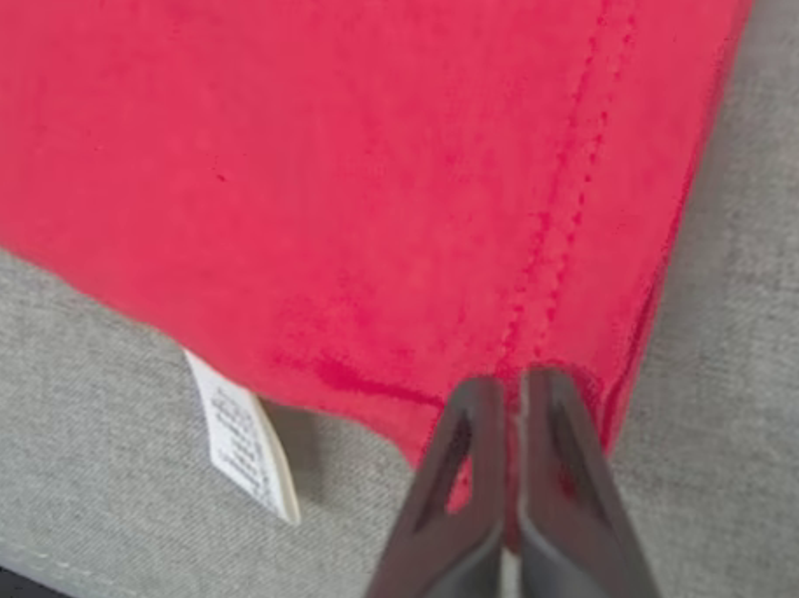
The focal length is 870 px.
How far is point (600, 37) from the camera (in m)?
0.12
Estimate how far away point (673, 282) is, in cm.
12.1
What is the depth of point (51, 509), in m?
0.16
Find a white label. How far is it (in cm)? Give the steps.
Pixel: (240, 432)
Opposite edges: (205, 363), (273, 512)
Size in pixels = sqrt((273 - 205)^2 + (512 - 363)^2) = 164 px
True size ≈ 2.8 cm
Depth = focal length * true size / size in pixels = 870 * 2.8 / 164 = 14.9 cm
